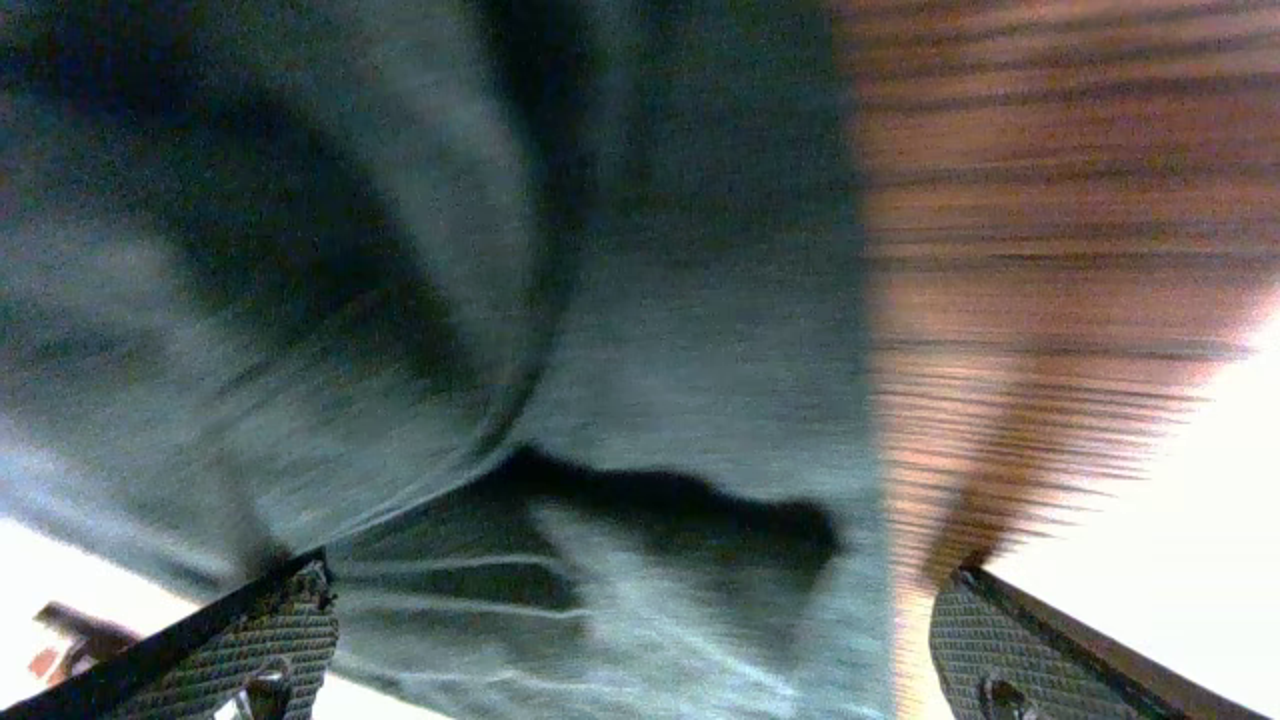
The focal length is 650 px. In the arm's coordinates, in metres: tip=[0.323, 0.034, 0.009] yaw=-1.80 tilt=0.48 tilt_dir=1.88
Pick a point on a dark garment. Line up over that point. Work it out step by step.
Dark garment: pixel (433, 247)
Going straight down, the gripper lands at: (682, 498)
Gap right in the image ≈ -0.037 m
Gap up in the image ≈ 0.043 m
Image right, in the arm's axes = (cos(yaw), sin(yaw)) = (cos(-1.80), sin(-1.80)) = (-0.227, -0.974)
Image up, in the arm's axes = (-sin(yaw), cos(yaw)) = (0.974, -0.227)
Move = gap right · image right + gap up · image up = -0.037 · (-0.227, -0.974) + 0.043 · (0.974, -0.227) = (0.050, 0.026) m
New position = tip + move = (0.323, 0.034) + (0.050, 0.026) = (0.373, 0.060) m
Length of the move = √(0.050² + 0.026²) = 0.056 m
Lined up before the move (within 0.02 m)? 0.056 ≥ 0.02, so no
